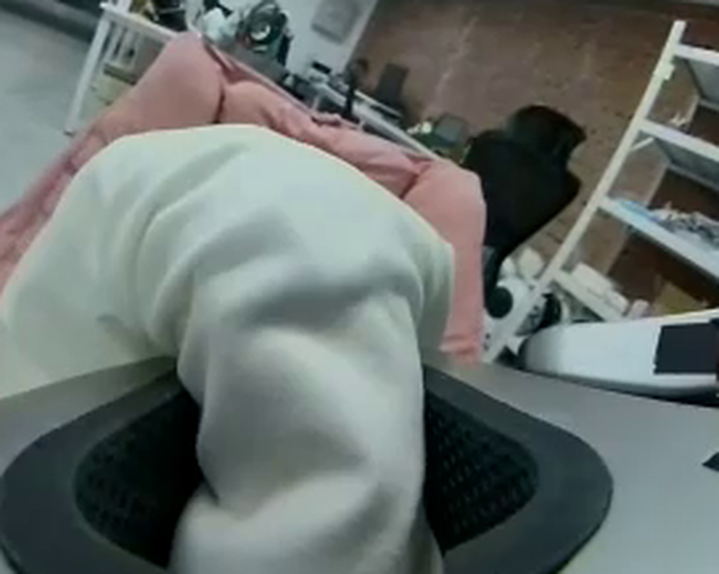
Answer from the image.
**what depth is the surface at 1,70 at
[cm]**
177.4 centimetres

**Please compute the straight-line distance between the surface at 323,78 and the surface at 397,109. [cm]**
136.3 centimetres

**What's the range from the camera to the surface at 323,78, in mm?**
4606 millimetres

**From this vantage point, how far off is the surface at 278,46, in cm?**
246.0 centimetres

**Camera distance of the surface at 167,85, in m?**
0.499 metres

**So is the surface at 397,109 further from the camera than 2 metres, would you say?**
yes

